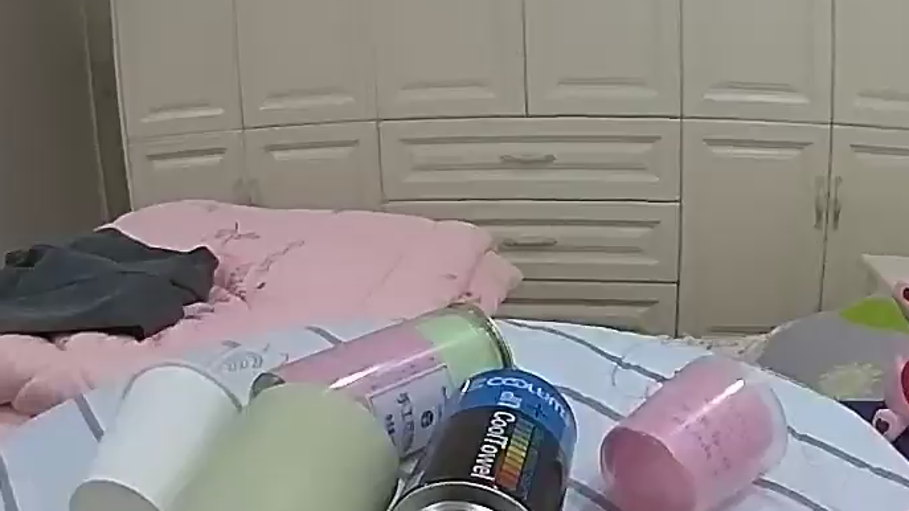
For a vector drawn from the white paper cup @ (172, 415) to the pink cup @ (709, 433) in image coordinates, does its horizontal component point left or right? right
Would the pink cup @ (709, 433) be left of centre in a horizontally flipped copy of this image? yes
